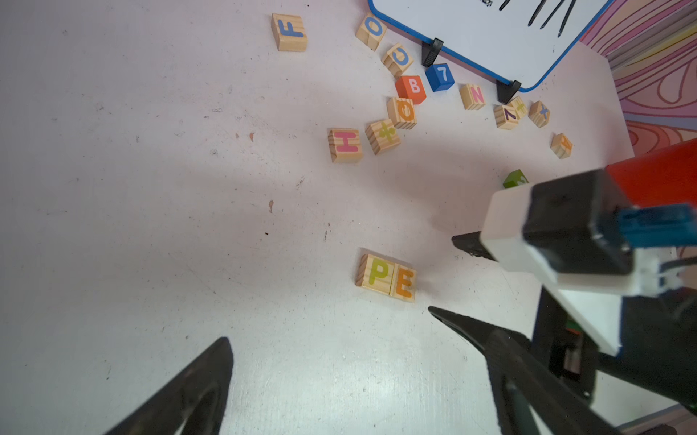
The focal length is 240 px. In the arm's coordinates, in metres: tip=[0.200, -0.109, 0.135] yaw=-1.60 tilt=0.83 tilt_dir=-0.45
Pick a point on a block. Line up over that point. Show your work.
Block: at (286, 24)
Going straight down, the gripper lands at: (287, 316)
Offset right in the image: about -0.023 m
Offset up in the image: about 0.261 m
Image right, in the arm's axes = (cos(yaw), sin(yaw)) = (cos(-1.60), sin(-1.60)) = (-0.029, -1.000)
Image up, in the arm's axes = (-sin(yaw), cos(yaw)) = (1.000, -0.029)
Move = offset right * image right + offset up * image up = -0.023 * (-0.029, -1.000) + 0.261 * (1.000, -0.029) = (0.262, 0.015) m
Goal = tip + move = (0.200, -0.109) + (0.262, 0.015) = (0.462, -0.094) m
Distance to move = sqrt(0.262^2 + 0.015^2) = 0.262 m
Lined up before the move (within 0.02 m)? 0.262 >= 0.02, so no
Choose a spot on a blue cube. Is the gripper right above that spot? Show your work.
Blue cube: at (439, 76)
Going straight down, the gripper lands at: (287, 316)
Offset right in the image: about 0.174 m
Offset up in the image: about 0.273 m
Image right, in the arm's axes = (cos(yaw), sin(yaw)) = (cos(-1.60), sin(-1.60)) = (-0.029, -1.000)
Image up, in the arm's axes = (-sin(yaw), cos(yaw)) = (1.000, -0.029)
Move = offset right * image right + offset up * image up = 0.174 * (-0.029, -1.000) + 0.273 * (1.000, -0.029) = (0.268, -0.182) m
Goal = tip + move = (0.200, -0.109) + (0.268, -0.182) = (0.468, -0.291) m
Distance to move = sqrt(0.268^2 + (-0.182)^2) = 0.324 m
Lined up (within 0.02 m)? 0.324 >= 0.02, so no
